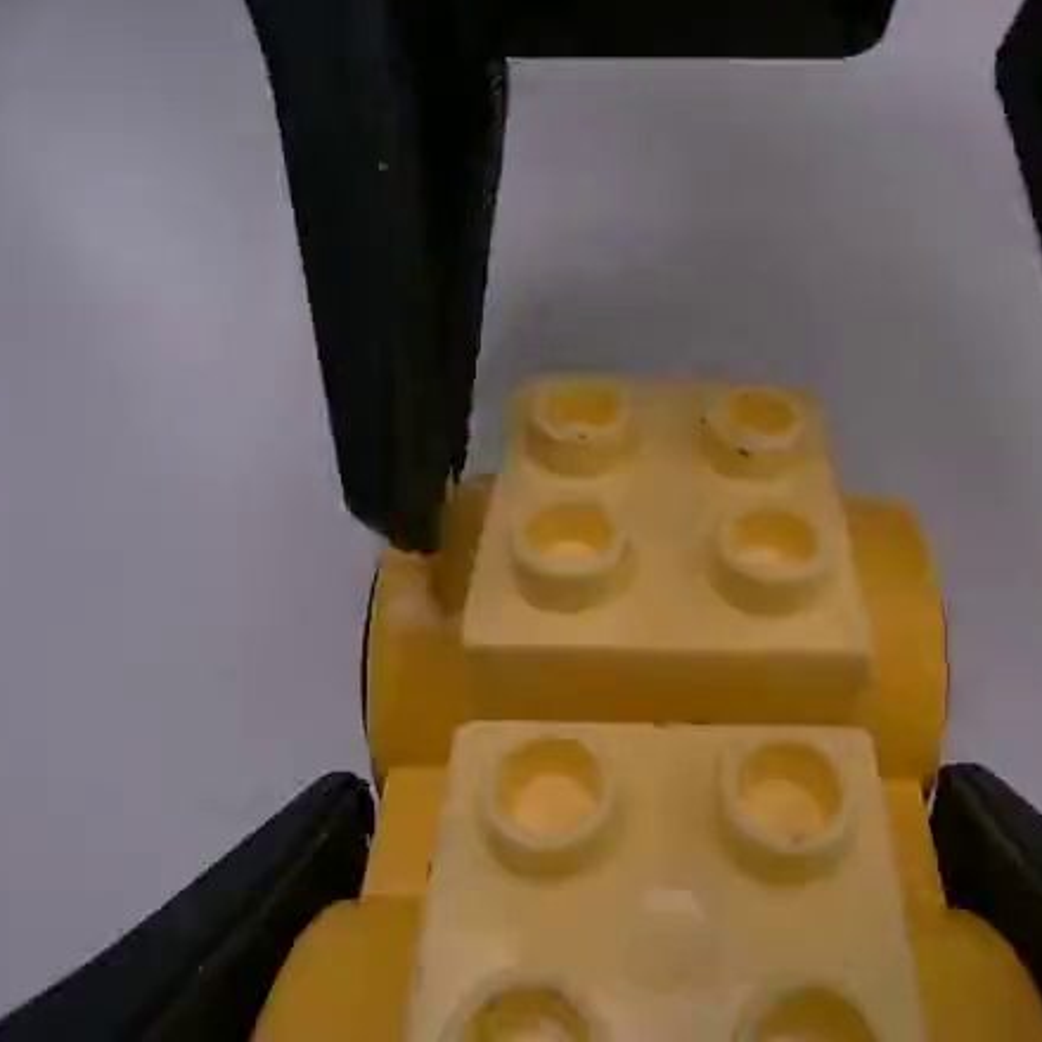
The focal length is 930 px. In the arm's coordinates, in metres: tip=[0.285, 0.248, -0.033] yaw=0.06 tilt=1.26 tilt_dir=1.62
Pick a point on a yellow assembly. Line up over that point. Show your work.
Yellow assembly: at (669, 664)
Going straight down, the gripper lands at: (663, 825)
Error right in the image ≈ -0.001 m
Error up in the image ≈ 0.000 m
Image right, in the arm's axes = (cos(yaw), sin(yaw)) = (cos(0.06), sin(0.06)) = (0.998, 0.060)
Image up, in the arm's axes = (-sin(yaw), cos(yaw)) = (-0.060, 0.998)
Move = error right × image right + error up × image up = -0.001 × (0.998, 0.060) + 0.000 × (-0.060, 0.998) = (-0.001, 0.000) m
New position = tip + move = (0.285, 0.248) + (-0.001, 0.000) = (0.284, 0.248) m
Distance to move = √((-0.001)² + 0.000²) = 0.001 m
Lined up before the move (within 0.02 m)? 0.001 < 0.02, so yes
